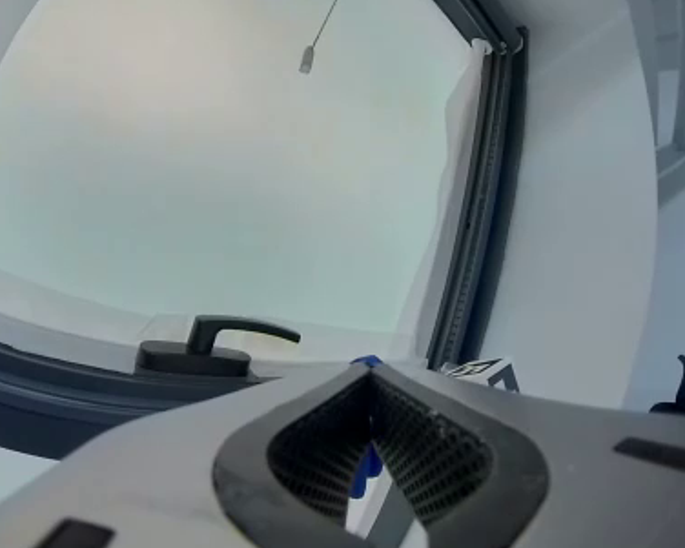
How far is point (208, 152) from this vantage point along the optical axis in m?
0.265

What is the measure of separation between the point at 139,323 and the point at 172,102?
0.234 meters

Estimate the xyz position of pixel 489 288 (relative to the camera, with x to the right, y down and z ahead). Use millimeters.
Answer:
(268, 33, 468)

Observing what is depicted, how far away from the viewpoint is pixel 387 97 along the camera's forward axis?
0.371m

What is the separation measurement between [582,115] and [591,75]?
102 mm

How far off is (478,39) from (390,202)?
1.459 feet

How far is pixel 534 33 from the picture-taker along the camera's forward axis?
412 millimetres

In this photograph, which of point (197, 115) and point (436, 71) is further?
point (436, 71)

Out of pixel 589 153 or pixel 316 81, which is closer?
pixel 316 81

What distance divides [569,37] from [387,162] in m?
0.549

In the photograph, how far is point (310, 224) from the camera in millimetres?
351

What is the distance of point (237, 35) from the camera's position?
0.786 feet

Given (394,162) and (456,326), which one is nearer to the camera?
(394,162)

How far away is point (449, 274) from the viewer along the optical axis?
1.605ft

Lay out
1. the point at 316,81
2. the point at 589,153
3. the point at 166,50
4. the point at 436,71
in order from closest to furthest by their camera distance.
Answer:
1. the point at 166,50
2. the point at 316,81
3. the point at 589,153
4. the point at 436,71

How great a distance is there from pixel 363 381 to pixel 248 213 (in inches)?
10.13

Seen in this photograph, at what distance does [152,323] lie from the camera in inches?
10.73

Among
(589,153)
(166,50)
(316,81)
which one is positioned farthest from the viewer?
(589,153)

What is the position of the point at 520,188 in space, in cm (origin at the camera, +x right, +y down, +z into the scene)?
(34.1, -15.6, 44.6)

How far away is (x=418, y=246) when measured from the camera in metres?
0.470

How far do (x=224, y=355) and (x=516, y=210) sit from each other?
1.724 feet

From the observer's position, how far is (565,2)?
30.7cm

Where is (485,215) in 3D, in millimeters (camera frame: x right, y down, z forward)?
(263, -102, 457)
